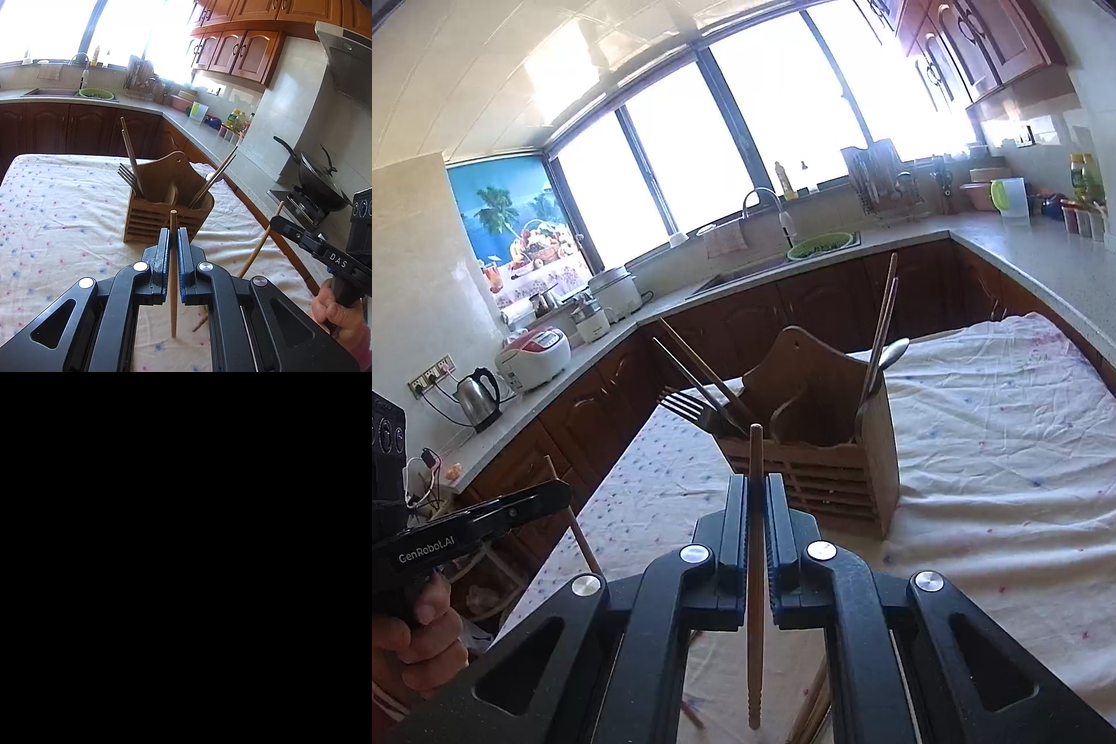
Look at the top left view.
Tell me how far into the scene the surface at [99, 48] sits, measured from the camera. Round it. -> 112 centimetres.
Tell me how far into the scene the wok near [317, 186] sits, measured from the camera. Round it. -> 55 centimetres.
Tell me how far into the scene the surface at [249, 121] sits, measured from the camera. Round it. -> 120 centimetres.
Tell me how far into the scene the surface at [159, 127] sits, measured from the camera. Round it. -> 133 centimetres.
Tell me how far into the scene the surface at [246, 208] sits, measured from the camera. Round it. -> 62 centimetres.
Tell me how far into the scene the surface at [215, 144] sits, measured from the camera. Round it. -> 96 centimetres.
